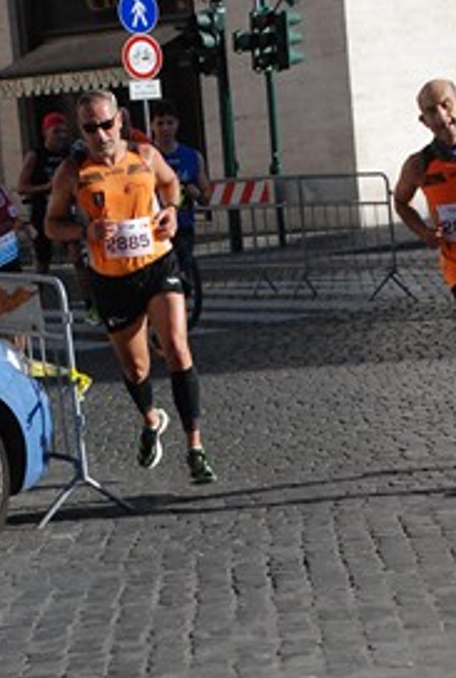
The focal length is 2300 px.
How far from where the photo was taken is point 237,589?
9.09 meters

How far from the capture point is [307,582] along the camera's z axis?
9117mm

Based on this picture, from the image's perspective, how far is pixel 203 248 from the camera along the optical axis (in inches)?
1067

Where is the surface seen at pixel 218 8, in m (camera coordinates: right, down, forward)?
(-0.12, -4.19, 29.59)

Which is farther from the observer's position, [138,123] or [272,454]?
[138,123]

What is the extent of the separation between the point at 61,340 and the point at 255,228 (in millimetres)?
13227

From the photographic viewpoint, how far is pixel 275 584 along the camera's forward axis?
9.12 meters

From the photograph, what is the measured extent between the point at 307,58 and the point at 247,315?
1262 cm

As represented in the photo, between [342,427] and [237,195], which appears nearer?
[342,427]

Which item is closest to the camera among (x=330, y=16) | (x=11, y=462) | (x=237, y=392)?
(x=11, y=462)

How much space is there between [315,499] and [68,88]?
25.7 metres

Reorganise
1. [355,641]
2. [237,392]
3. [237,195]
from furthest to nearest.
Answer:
[237,195] → [237,392] → [355,641]

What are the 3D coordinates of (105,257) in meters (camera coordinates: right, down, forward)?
(-0.61, -0.41, 11.65)

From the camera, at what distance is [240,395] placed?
15739mm

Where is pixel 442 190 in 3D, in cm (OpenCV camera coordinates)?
(105, -73, 1135)

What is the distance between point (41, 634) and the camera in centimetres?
860

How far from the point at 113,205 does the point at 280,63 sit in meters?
18.6

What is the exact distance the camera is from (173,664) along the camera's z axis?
25.8 ft

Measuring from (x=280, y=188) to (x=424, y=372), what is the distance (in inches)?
479

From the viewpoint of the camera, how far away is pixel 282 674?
7.56m

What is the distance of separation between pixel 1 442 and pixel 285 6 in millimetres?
23108

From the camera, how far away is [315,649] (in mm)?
7894
